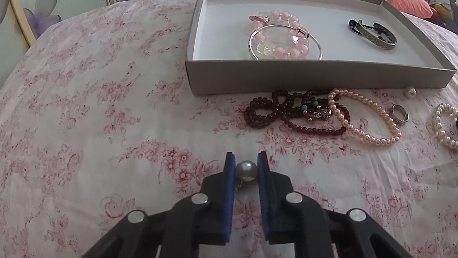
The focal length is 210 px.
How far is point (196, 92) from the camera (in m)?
0.160
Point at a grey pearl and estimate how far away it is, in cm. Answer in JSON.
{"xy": [246, 170], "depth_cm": 11.9}
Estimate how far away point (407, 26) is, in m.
0.250
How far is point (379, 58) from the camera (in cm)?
21.1
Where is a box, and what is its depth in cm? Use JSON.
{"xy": [219, 64], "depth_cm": 14.0}
